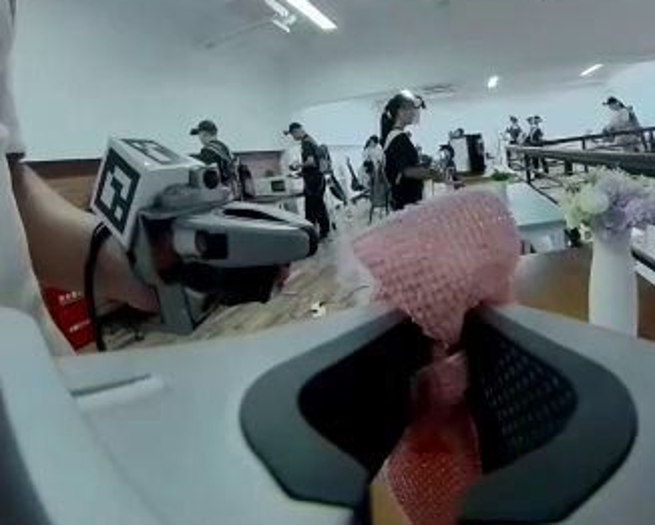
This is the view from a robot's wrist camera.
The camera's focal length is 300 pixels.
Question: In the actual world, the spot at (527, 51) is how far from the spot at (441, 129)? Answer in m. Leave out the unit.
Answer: 1.78

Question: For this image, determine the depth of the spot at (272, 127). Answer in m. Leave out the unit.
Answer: 4.68

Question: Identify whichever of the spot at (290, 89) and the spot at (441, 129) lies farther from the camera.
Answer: spot at (290, 89)

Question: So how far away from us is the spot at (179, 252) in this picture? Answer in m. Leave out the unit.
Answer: 0.25

